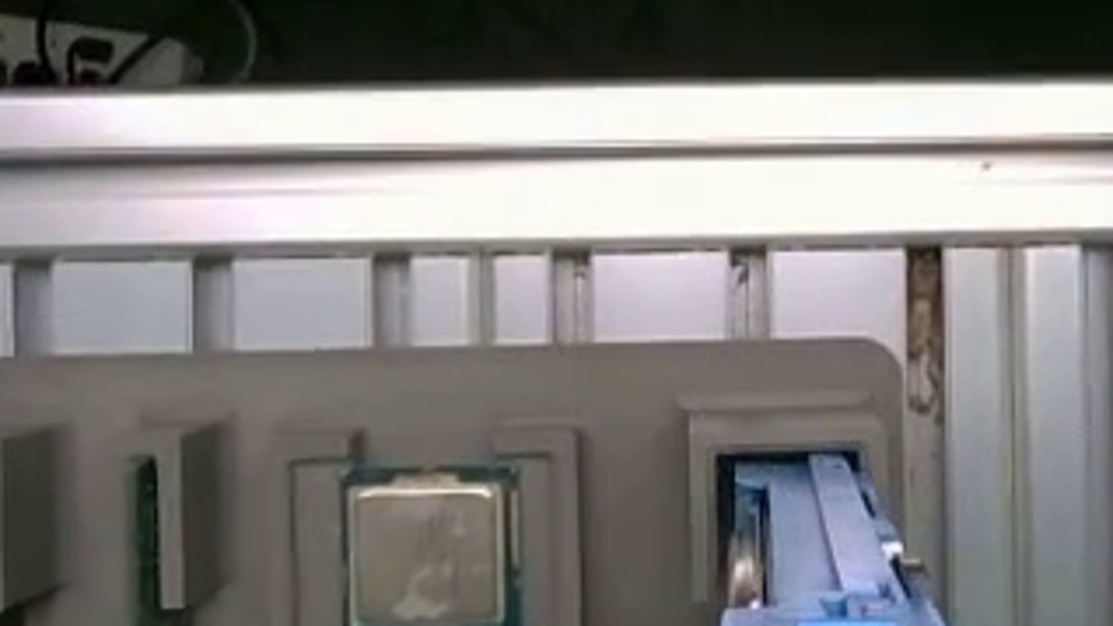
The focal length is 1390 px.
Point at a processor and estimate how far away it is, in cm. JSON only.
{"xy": [428, 550], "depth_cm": 28.8}
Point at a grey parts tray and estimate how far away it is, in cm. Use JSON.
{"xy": [96, 431], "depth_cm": 29.6}
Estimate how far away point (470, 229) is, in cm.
31.0
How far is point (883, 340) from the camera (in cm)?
31.4
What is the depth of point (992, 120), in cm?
31.4
